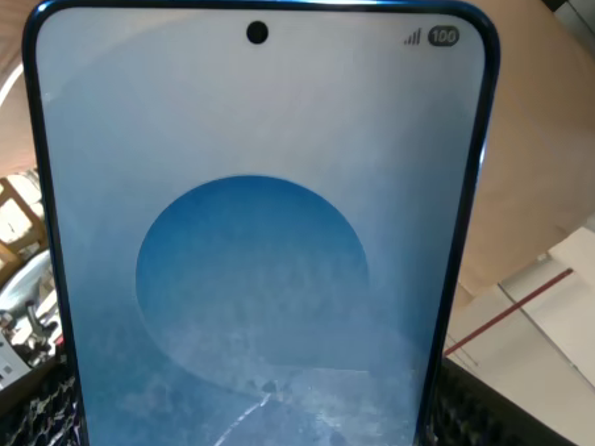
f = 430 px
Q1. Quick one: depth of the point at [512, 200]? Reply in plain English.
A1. The depth of the point at [512, 200] is 83.0cm.

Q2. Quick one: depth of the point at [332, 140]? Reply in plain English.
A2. The depth of the point at [332, 140] is 7.3cm.

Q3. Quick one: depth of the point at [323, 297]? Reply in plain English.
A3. The depth of the point at [323, 297] is 8.2cm.

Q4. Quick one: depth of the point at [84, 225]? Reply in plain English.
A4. The depth of the point at [84, 225] is 7.5cm.

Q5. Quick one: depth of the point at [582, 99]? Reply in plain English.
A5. The depth of the point at [582, 99] is 76.9cm.

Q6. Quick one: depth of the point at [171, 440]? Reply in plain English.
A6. The depth of the point at [171, 440] is 8.8cm.

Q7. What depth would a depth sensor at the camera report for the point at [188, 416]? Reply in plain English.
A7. The image puts the point at [188, 416] at a depth of 8.7cm.

